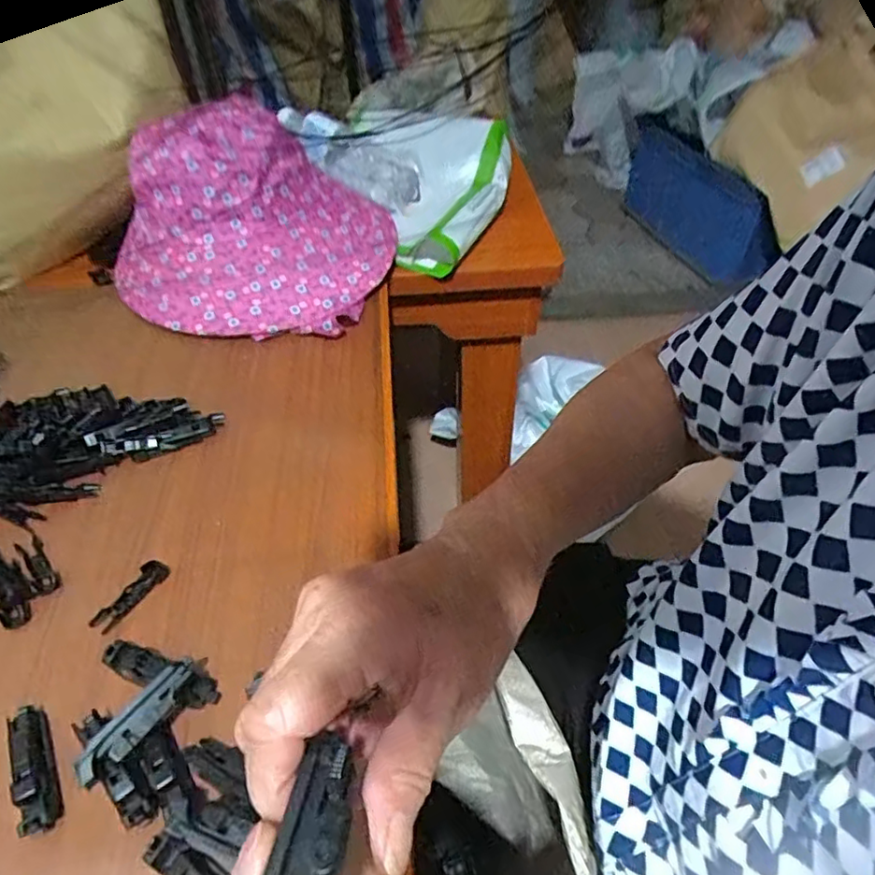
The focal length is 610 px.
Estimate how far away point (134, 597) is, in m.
0.408
